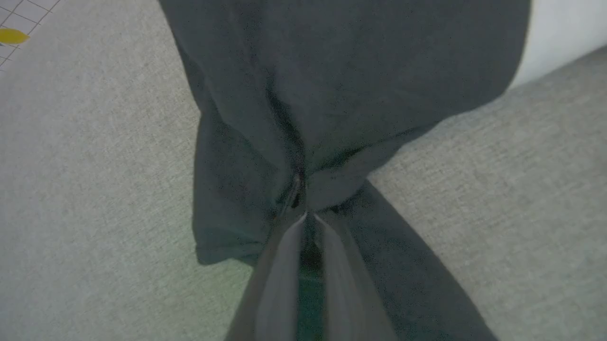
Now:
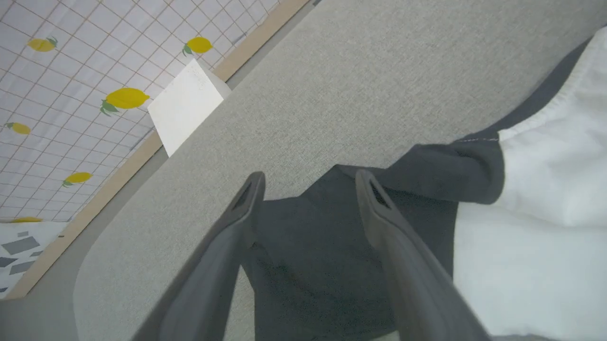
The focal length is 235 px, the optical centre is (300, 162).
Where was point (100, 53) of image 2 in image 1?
out of view
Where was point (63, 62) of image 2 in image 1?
out of view
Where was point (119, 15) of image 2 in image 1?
out of view
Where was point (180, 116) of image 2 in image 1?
out of view
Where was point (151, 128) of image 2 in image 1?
out of view
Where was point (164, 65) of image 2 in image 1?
out of view
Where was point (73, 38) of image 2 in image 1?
out of view
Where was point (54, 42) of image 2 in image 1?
out of view
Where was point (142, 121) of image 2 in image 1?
out of view
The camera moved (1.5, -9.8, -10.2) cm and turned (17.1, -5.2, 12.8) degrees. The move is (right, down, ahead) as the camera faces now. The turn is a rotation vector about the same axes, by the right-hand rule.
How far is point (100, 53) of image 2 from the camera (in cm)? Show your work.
Match in image 1: out of view, so can't triangulate
Depth by eye ≈ 56.5 cm
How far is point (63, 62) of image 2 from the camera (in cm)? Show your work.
Match in image 1: out of view, so can't triangulate
Depth by eye ≈ 53.0 cm
